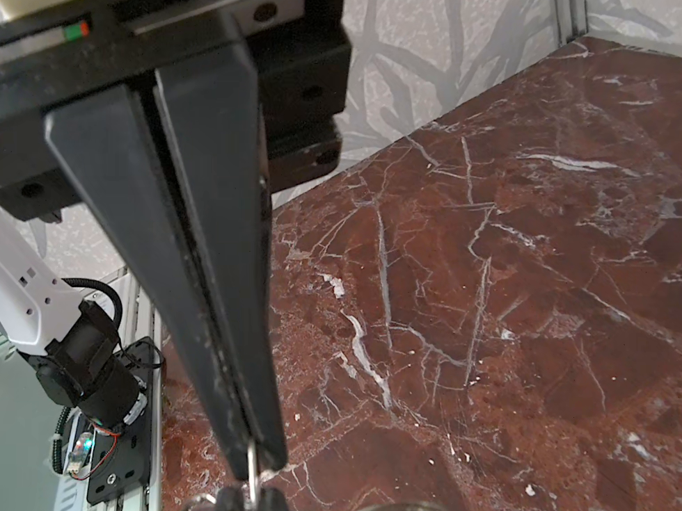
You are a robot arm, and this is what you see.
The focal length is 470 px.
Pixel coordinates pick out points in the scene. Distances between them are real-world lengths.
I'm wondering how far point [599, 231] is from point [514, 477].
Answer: Approx. 24.0 cm.
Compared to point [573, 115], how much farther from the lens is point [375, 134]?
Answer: Approx. 18.0 cm.
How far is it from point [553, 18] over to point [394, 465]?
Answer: Approx. 70.9 cm.
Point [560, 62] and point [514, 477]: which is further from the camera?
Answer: Point [560, 62].
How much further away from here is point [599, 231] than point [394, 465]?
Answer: Approx. 10.2 cm.
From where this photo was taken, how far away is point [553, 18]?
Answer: Approx. 80.5 cm.
